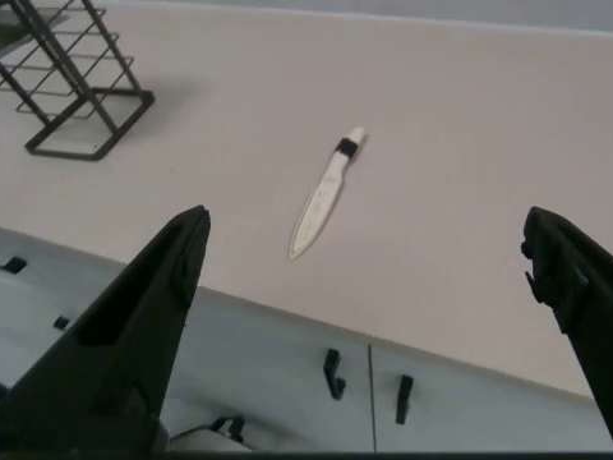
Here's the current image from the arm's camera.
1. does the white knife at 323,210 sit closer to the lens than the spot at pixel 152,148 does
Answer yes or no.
yes
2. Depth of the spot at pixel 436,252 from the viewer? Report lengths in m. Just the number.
0.390
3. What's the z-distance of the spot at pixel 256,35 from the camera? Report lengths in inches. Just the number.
27.6
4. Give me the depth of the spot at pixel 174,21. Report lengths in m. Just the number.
0.777
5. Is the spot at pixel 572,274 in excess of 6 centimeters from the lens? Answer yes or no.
yes
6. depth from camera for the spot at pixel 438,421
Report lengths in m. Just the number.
0.482
